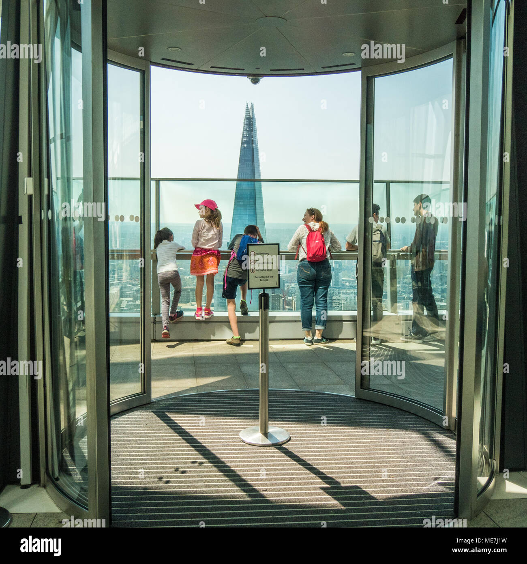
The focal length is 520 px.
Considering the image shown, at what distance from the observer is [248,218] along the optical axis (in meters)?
8.01

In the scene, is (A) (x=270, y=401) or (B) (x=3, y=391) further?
(A) (x=270, y=401)

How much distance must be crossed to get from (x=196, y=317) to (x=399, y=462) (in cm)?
441

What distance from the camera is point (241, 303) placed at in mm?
7555

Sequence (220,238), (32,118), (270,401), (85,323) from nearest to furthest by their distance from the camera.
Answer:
1. (85,323)
2. (32,118)
3. (270,401)
4. (220,238)

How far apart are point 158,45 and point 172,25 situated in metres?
0.44

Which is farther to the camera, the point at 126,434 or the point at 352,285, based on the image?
the point at 352,285

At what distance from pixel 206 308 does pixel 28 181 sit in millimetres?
4546

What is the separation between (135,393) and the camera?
452 cm

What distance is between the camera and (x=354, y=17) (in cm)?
355

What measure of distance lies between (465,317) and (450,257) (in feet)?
4.91

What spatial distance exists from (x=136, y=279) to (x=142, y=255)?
0.24 m

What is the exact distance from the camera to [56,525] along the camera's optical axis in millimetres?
2646

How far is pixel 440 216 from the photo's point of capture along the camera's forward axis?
410 centimetres

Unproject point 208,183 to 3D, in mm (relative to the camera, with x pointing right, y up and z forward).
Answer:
(-821, 1470, 7727)

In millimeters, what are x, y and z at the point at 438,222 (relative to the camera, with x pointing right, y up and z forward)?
(1392, 469, 4113)

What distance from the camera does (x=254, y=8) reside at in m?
3.46

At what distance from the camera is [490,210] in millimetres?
2840

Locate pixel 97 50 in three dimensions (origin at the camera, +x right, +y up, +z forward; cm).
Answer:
(-76, 106, 236)

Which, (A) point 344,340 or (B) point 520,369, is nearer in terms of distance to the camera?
(B) point 520,369

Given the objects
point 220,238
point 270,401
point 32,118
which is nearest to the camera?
point 32,118

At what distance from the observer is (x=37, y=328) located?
120 inches

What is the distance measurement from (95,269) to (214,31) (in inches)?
92.1
